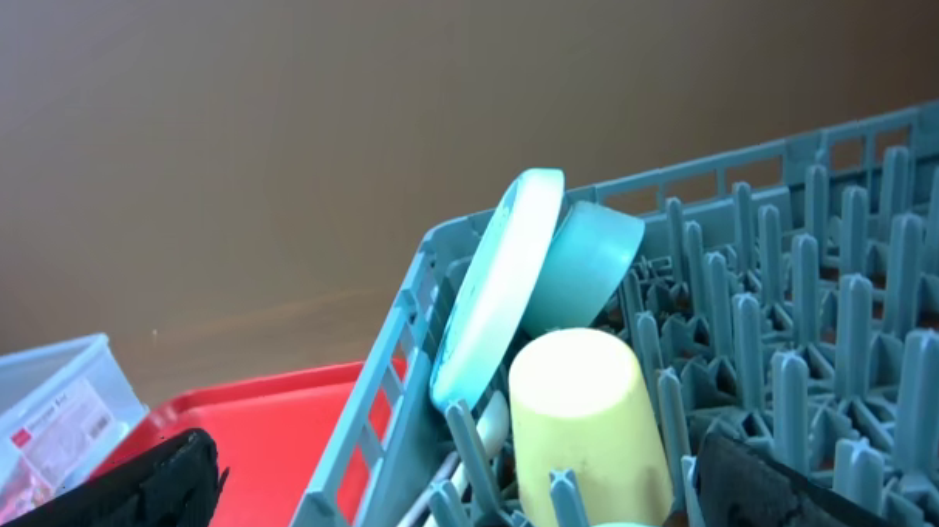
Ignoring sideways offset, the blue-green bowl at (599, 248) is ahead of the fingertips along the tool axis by 8.6 inches.
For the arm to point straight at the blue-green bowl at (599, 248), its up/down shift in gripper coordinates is 1.8 inches down.
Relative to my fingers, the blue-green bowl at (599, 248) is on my right.
